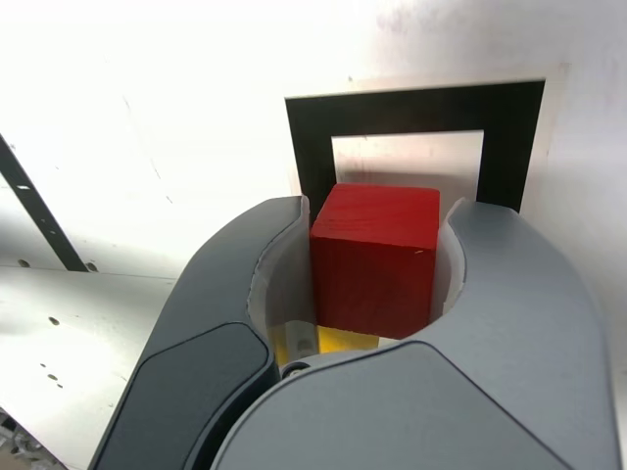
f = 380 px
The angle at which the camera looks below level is 51°.
